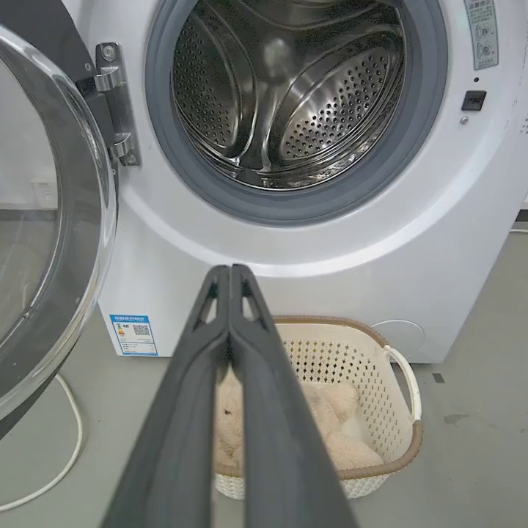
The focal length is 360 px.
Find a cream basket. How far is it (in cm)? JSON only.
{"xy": [338, 350], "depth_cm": 59.2}
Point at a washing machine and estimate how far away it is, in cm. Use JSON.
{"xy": [347, 169], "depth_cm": 48.4}
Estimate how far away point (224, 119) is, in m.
0.766
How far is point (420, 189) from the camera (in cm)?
45.9
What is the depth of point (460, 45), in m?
0.362
